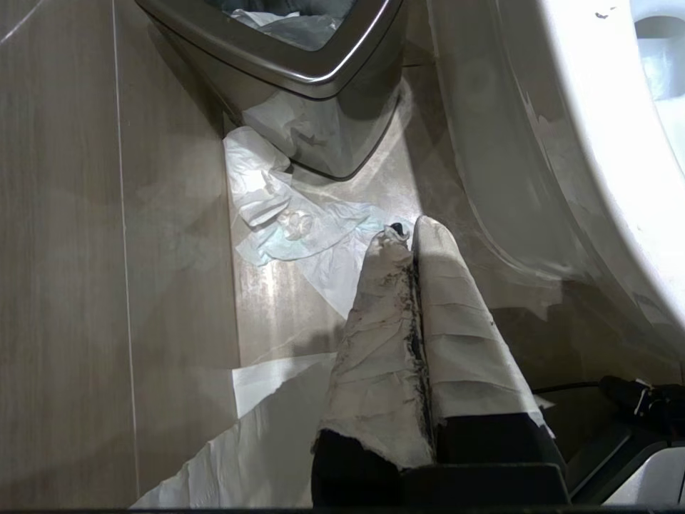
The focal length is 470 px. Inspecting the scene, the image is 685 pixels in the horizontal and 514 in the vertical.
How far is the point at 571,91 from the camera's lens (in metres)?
0.253

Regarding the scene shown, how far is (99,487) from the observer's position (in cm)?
36.1

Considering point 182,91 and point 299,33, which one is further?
point 182,91

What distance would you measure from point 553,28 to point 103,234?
14.36 inches

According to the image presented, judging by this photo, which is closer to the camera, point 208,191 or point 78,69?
point 78,69

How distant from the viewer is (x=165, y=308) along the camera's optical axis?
0.496m

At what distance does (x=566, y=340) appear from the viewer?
689mm

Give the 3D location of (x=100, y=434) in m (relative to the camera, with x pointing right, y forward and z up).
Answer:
(-0.188, 0.370, -0.138)

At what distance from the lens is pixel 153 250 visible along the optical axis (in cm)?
48.3

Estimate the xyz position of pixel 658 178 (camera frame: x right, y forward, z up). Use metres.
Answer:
(0.171, 0.244, 0.042)

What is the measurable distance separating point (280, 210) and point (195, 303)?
0.624ft

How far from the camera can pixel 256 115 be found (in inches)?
22.64

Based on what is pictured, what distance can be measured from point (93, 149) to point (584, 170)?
371mm

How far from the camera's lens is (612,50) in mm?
253

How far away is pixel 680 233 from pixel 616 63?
0.326ft

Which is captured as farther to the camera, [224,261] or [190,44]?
[224,261]

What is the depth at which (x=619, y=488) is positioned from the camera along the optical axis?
40.8 centimetres

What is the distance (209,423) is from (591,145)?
1.681ft

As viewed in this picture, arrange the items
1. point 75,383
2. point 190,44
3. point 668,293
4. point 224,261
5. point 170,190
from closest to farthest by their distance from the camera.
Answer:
point 668,293 → point 75,383 → point 190,44 → point 170,190 → point 224,261

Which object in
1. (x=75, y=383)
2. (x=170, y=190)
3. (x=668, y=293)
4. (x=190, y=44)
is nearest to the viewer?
(x=668, y=293)

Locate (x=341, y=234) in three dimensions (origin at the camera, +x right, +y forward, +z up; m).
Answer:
(-0.001, 0.700, 0.033)

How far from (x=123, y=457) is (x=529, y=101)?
415 mm

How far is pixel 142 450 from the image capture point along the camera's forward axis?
42.7 cm
